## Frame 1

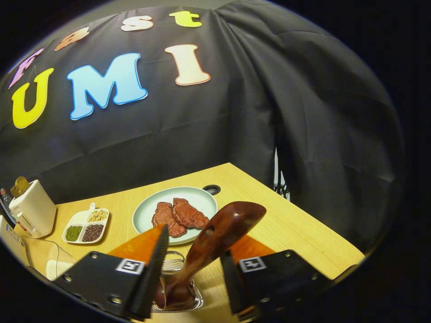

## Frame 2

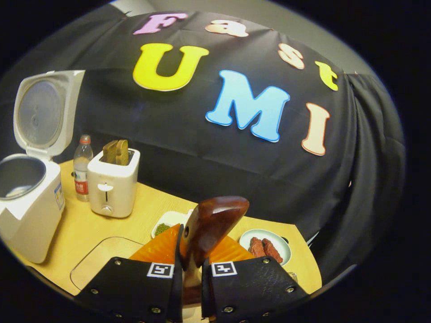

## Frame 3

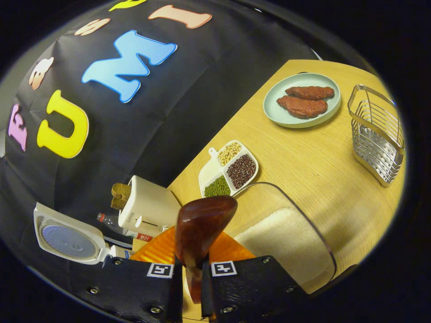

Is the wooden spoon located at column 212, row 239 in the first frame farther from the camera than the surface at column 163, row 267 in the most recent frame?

yes

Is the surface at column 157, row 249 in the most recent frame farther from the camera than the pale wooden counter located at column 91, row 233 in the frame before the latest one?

no

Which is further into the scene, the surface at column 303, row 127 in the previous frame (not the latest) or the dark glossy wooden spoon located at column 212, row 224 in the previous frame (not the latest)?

the surface at column 303, row 127 in the previous frame (not the latest)

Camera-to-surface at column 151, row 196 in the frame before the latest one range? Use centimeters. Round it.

approximately 46 centimeters

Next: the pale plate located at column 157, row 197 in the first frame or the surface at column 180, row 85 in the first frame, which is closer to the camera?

the pale plate located at column 157, row 197 in the first frame

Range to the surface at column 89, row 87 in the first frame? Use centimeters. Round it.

approximately 33 centimeters

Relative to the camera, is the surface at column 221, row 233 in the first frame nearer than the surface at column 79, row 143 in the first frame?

yes

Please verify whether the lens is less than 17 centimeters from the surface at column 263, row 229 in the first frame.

no

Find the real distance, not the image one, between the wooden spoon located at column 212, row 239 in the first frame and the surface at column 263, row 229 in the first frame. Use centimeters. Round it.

approximately 21 centimeters

